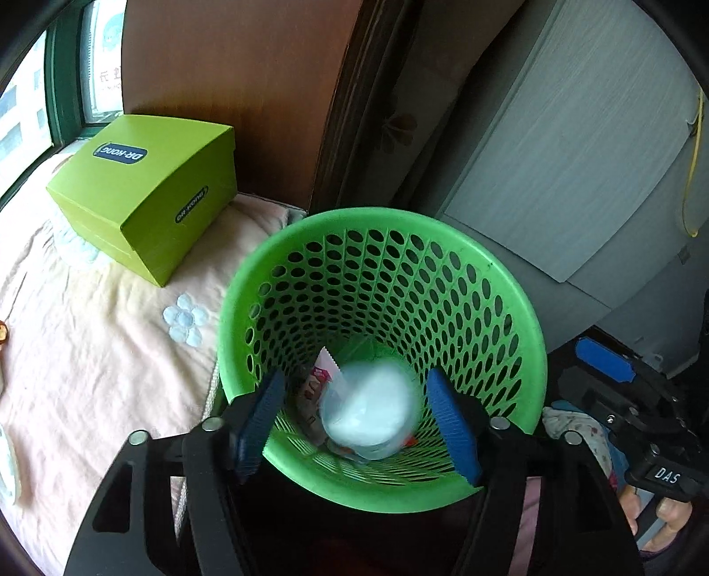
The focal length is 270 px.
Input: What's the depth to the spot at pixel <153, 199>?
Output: Estimated at 14.9cm.
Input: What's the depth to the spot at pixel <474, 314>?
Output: Estimated at 28.7cm.
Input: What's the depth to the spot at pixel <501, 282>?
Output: Estimated at 24.8cm.
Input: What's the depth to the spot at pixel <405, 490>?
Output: Estimated at 13.2cm.
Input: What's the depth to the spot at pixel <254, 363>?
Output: Estimated at 20.2cm.
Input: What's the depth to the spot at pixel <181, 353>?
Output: Estimated at 18.0cm.
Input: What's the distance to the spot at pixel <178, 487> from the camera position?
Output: Roughly 12.7cm from the viewpoint.
